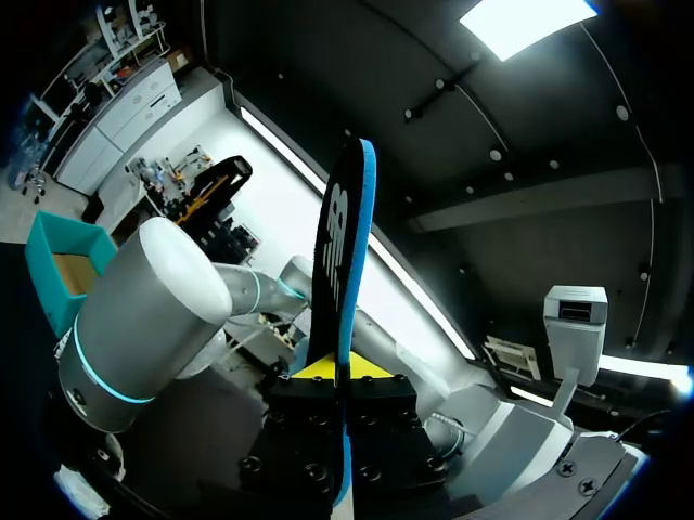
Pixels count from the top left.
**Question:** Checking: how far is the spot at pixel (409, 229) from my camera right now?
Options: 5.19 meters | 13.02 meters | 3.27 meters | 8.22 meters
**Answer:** 3.27 meters

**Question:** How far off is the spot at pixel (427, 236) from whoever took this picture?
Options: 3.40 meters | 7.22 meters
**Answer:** 3.40 meters

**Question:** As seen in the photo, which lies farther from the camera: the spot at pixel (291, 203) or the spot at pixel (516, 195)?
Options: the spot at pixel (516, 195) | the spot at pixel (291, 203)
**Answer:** the spot at pixel (291, 203)

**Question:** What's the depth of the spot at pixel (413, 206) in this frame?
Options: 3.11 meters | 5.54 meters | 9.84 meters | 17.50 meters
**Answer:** 3.11 meters

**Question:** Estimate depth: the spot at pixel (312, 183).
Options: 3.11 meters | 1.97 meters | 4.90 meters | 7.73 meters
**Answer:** 3.11 meters

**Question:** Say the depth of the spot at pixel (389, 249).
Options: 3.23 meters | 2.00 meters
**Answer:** 3.23 meters

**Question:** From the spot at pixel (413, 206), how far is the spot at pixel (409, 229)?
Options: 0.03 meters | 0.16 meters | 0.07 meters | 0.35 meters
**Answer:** 0.35 meters

